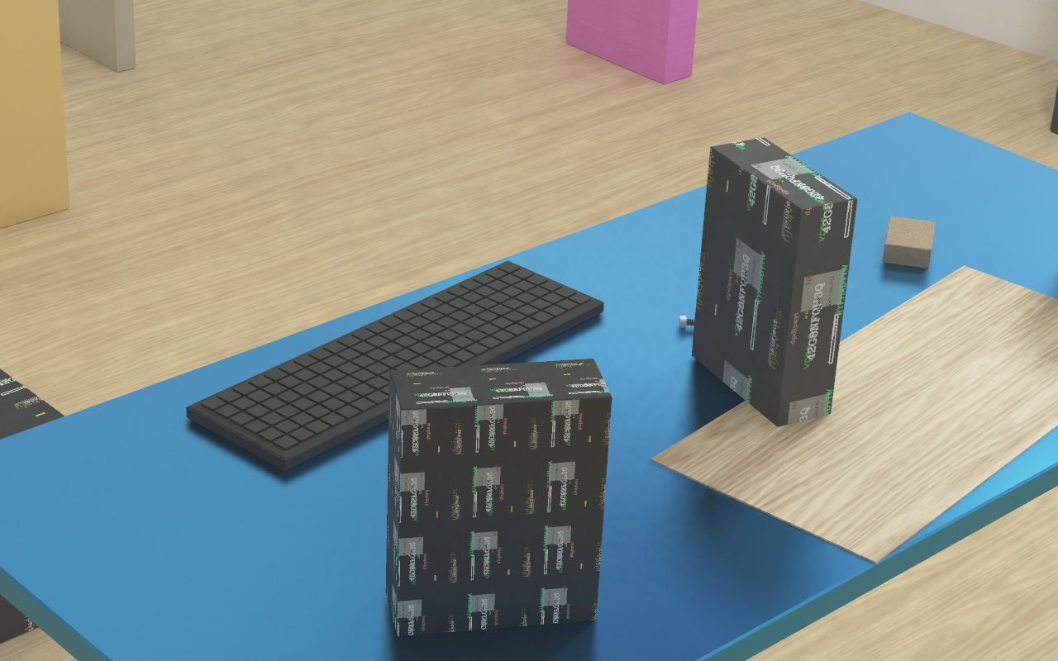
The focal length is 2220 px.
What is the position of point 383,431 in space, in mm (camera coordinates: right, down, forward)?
(-132, 91, 2000)

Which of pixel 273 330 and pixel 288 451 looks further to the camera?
pixel 273 330

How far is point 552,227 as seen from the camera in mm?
4358

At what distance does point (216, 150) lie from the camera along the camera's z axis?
461.7 centimetres

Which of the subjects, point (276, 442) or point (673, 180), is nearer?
point (276, 442)

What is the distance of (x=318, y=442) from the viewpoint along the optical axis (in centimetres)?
195.3

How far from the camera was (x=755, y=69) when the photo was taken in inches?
203.47

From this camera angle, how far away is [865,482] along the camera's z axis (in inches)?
77.00

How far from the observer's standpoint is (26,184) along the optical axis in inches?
166.91

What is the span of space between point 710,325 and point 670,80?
301.5 centimetres

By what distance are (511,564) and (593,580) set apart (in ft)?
0.23

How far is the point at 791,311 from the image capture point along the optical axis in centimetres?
197.9

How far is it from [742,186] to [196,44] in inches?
131.27

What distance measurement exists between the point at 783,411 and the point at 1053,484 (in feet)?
0.83

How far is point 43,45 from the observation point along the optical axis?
4.15 metres

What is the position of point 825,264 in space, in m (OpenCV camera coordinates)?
(0.264, -0.059, 1.973)

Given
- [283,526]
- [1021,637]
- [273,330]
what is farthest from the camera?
[273,330]

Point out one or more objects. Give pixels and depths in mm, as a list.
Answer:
- keyboard (361,359): 2082 mm
